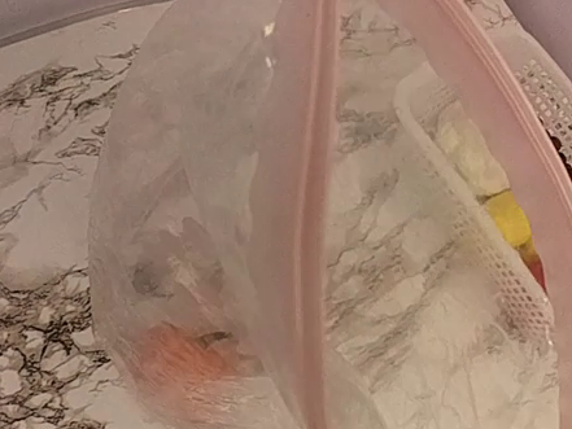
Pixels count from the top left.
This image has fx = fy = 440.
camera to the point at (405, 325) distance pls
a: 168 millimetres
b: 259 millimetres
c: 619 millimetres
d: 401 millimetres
d: 401 millimetres

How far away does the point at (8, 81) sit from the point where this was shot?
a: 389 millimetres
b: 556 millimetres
a: 389 millimetres

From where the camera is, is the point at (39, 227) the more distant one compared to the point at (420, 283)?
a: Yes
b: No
b: No

